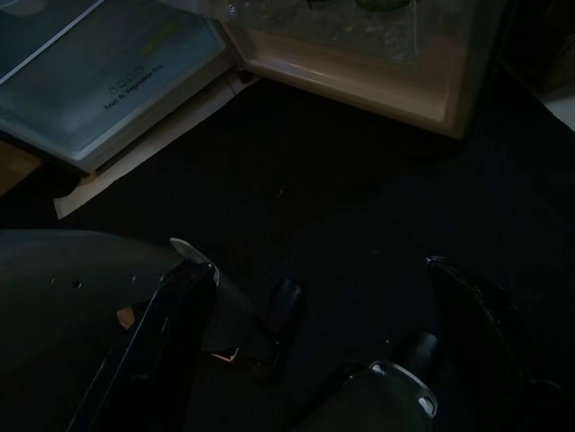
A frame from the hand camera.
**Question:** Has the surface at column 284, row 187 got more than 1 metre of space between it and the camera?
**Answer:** No.

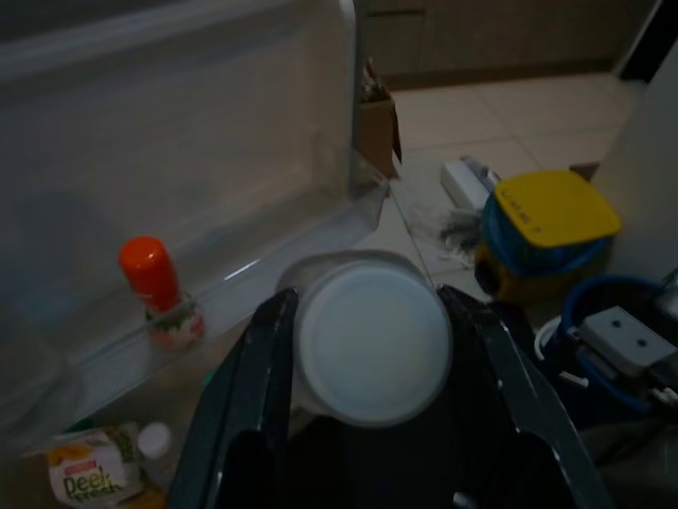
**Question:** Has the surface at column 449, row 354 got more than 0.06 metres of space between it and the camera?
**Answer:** Yes.

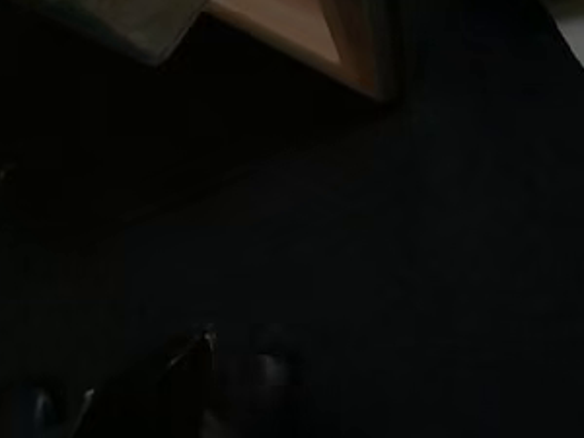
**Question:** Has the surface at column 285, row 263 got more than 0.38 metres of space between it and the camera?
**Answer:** Yes.

